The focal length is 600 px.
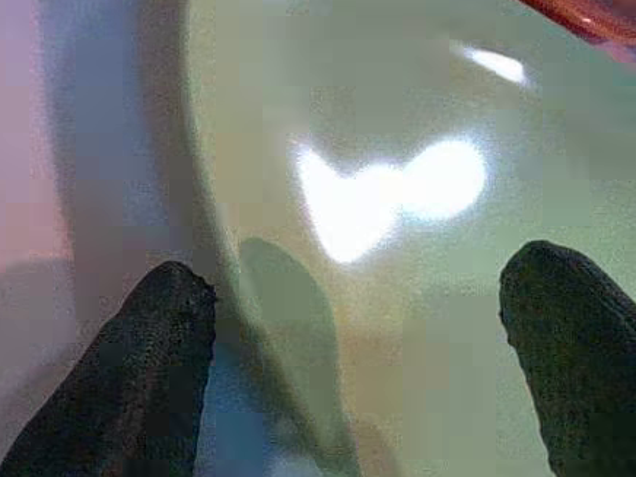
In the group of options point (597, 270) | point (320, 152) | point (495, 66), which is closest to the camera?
point (597, 270)

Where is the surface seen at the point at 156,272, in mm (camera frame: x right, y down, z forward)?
(-25, 5, 93)

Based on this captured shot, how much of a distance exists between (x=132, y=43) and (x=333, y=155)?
5.3 cm

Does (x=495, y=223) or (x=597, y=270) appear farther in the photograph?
(x=495, y=223)

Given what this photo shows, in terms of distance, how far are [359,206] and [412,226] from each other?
0.016 m

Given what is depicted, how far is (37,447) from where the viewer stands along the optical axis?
62 millimetres

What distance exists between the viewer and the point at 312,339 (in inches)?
4.52

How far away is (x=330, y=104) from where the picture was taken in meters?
0.152

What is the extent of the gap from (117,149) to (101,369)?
63 millimetres

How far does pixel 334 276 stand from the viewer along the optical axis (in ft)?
0.423

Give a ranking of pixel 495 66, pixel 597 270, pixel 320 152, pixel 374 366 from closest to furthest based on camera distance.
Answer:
pixel 597 270
pixel 374 366
pixel 320 152
pixel 495 66

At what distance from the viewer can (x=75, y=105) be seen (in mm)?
121

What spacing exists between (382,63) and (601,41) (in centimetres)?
15.4

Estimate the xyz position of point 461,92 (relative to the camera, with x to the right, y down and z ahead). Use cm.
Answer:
(4.5, -4.5, 18.5)

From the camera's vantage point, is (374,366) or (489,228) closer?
(374,366)

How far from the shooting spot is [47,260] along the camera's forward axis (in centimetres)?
10.6

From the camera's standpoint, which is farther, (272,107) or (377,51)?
(377,51)

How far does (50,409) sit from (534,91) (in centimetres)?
18.6

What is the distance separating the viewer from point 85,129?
12.0 cm

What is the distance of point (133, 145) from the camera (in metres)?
0.123

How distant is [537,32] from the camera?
207 mm

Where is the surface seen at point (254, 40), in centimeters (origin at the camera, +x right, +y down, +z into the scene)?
(-1.5, -4.7, 14.2)

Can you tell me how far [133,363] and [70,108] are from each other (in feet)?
0.234
